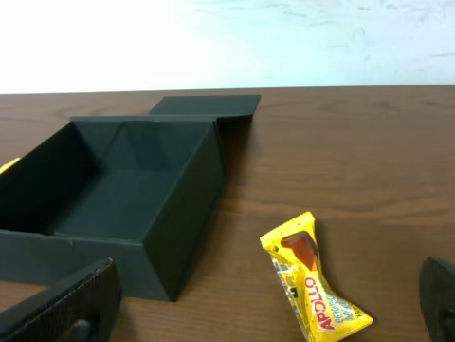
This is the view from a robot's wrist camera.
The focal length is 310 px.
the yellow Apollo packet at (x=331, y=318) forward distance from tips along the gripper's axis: 8.3 cm.
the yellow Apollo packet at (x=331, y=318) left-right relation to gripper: Right.
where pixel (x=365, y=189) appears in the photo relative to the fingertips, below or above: Above.
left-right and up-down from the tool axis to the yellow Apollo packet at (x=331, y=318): 4.7 cm right, then 11.5 cm down.
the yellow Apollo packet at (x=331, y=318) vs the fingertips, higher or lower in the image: Lower.
